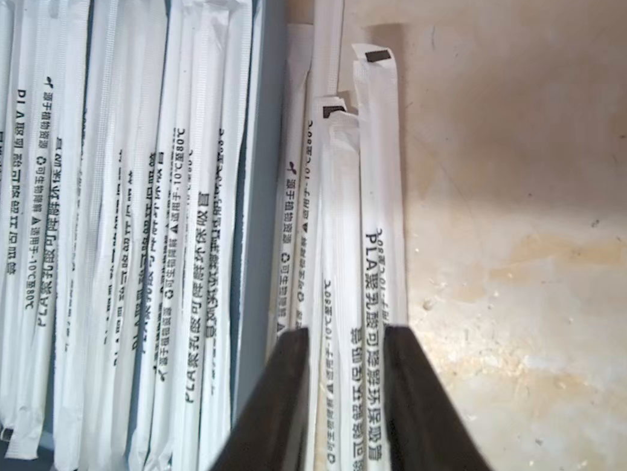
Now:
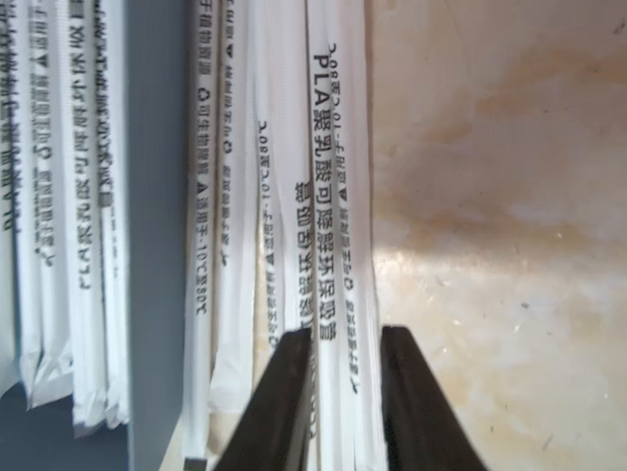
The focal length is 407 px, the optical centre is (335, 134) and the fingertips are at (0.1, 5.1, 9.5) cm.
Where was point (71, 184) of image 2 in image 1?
[186, 320]
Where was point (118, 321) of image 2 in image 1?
[210, 430]
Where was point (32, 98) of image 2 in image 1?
[164, 254]
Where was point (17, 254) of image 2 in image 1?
[140, 369]
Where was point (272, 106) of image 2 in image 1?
[335, 269]
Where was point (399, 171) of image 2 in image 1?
[431, 321]
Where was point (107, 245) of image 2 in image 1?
[207, 367]
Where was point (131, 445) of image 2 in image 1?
out of view
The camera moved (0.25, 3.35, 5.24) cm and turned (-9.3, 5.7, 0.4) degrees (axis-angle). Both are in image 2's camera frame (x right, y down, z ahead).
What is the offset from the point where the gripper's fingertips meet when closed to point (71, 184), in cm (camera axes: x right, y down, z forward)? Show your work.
Match in image 1: (186, 320)
Lens distortion: small
Without the rotation = (186, 320) rotated by (9.3, -5.7, -0.4) degrees = (150, 252)
Shift in x = 150 - 71 = 79 px
Pixels from centre = 150 - 335 = -185 px
Depth = (focal length · move right - pixels from centre · move ahead) / shift = (407 · 0.25 - (-185) · 5.24) / 79 = (101.75 - (-969.4)) / 79 = 1071.15 / 79 = 13.6 cm
Right of the camera = (x - centre x) · depth / focal length = (71 - 335) · 13.6 / 407 = -8.8 cm
Down from the camera = (y - centre y) · depth / focal length = (184 - 134) · 13.6 / 407 = 1.7 cm
Offset = (right, down, depth) - fingertips = (-8.8, 1.7, 13.6) - (0.1, 5.1, 9.5) = (-8.9, -3.4, 4.1) cm
Between the fingers? no
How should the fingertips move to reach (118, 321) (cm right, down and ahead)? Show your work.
Match in image 1: (210, 430)
Lens distortion: small
Without the rotation = (210, 430) rotated by (9.3, -5.7, -0.4) degrees = (181, 348)
Shift in x = 181 - 118 = 63 px
Pixels from centre = 181 - 335 = -154 px
Depth = (focal length · move right - pixels from centre · move ahead) / shift = (407 · 0.25 - (-154) · 5.24) / 63 = (101.75 - (-806.96)) / 63 = 908.71 / 63 = 14.4 cm
Right of the camera ≈ -7.7 cm
Down from the camera ≈ 6.2 cm
Offset = (right, down, depth) - fingertips = (-7.7, 6.2, 14.4) - (0.1, 5.1, 9.5) = (-7.8, 1.1, 4.9) cm
Between the fingers? no
